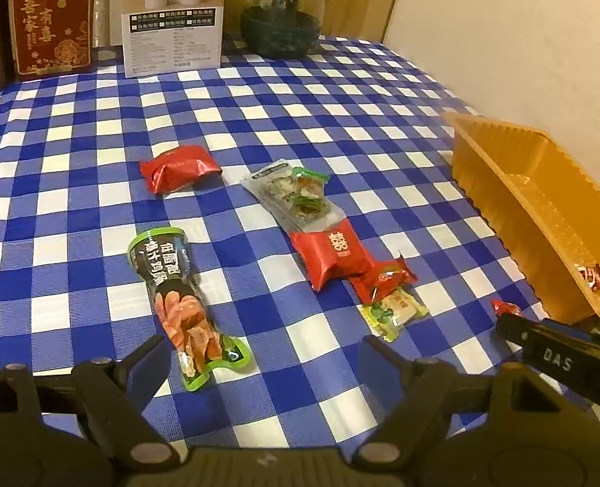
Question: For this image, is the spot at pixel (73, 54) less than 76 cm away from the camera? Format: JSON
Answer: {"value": true}

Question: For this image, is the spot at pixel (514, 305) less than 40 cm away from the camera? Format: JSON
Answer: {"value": true}

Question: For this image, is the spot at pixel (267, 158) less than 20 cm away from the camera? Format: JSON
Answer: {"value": false}

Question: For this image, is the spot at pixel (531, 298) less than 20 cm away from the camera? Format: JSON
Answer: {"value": false}

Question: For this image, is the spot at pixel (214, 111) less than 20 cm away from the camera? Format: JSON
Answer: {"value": false}

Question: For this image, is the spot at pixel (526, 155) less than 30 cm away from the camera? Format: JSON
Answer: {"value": false}

